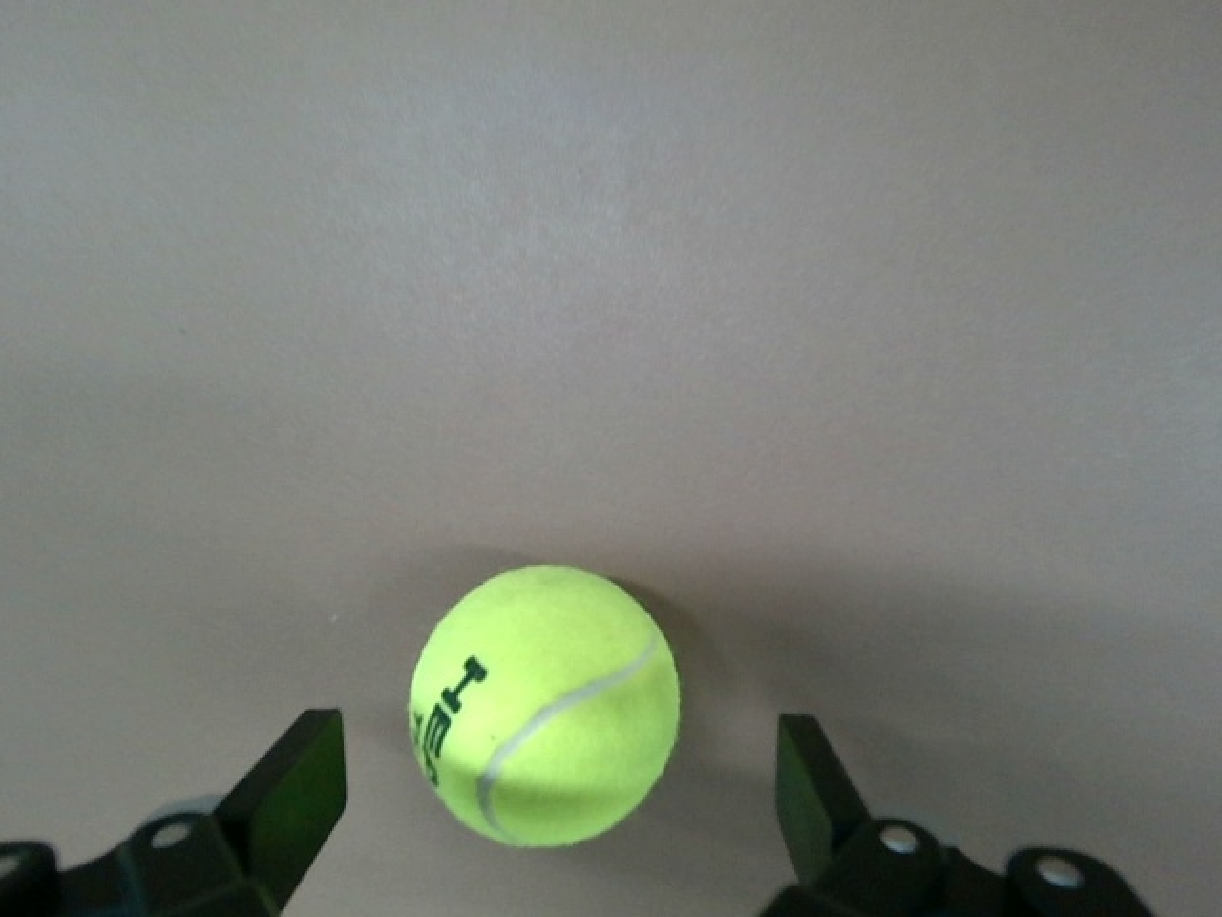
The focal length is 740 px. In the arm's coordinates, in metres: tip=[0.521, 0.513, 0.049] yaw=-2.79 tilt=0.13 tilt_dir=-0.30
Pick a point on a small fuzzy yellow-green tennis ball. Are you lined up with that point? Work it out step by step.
Small fuzzy yellow-green tennis ball: pixel (545, 703)
Spot straight below the gripper: (567, 730)
Gap right in the picture ≈ -0.003 m
Gap up in the picture ≈ 0.011 m
Picture right, in the arm's axes = (cos(yaw), sin(yaw)) = (cos(-2.79), sin(-2.79)) = (-0.939, -0.344)
Picture up, in the arm's axes = (-sin(yaw), cos(yaw)) = (0.344, -0.939)
Move = gap right × picture right + gap up × picture up = -0.003 × (-0.939, -0.344) + 0.011 × (0.344, -0.939) = (0.007, -0.009) m
Target = tip + move = (0.521, 0.513) + (0.007, -0.009) = (0.528, 0.504) m
Distance to move = √(0.007² + (-0.009)²) = 0.011 m
Lined up (within 0.02 m)? 0.011 < 0.02, so yes
